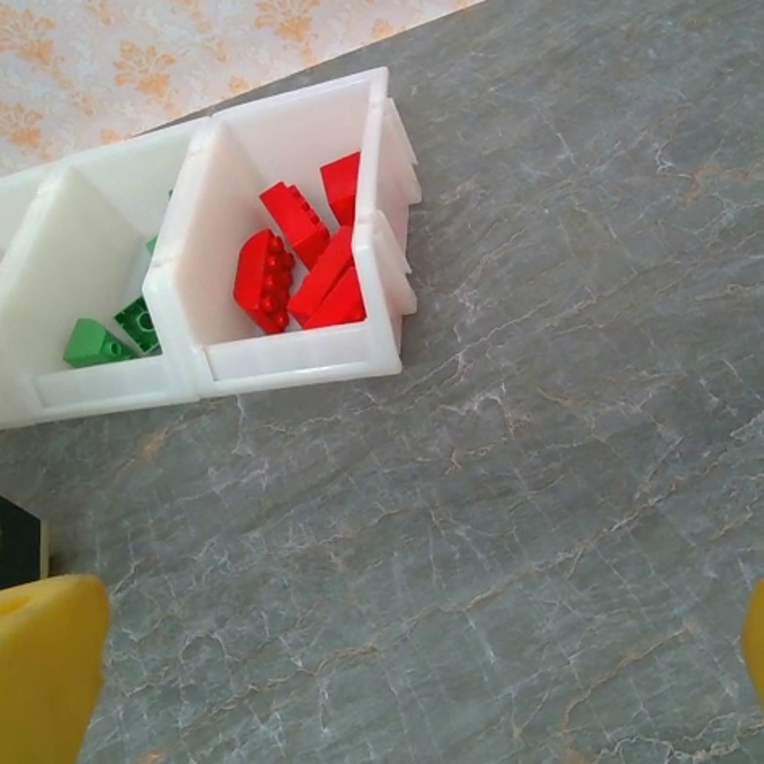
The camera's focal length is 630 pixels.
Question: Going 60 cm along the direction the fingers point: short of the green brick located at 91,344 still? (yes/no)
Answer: No

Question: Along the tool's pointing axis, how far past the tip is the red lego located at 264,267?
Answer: 29.7 cm

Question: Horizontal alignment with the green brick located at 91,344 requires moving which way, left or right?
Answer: Left

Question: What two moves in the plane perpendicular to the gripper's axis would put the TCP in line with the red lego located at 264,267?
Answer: Left 9.8 cm / down 3.7 cm

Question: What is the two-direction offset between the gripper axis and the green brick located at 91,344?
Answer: Left 21.0 cm / down 8.4 cm

